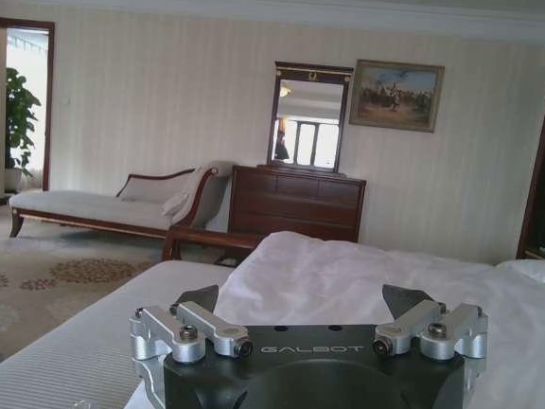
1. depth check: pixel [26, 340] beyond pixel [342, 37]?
No.
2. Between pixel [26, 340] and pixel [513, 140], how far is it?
Around 3.98 m.
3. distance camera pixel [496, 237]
Around 3.52 m.
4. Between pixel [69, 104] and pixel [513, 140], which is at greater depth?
Pixel [69, 104].
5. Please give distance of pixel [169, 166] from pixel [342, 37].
Around 2.12 m.
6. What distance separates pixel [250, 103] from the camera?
Around 3.70 m.
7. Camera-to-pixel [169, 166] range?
Around 3.87 m.
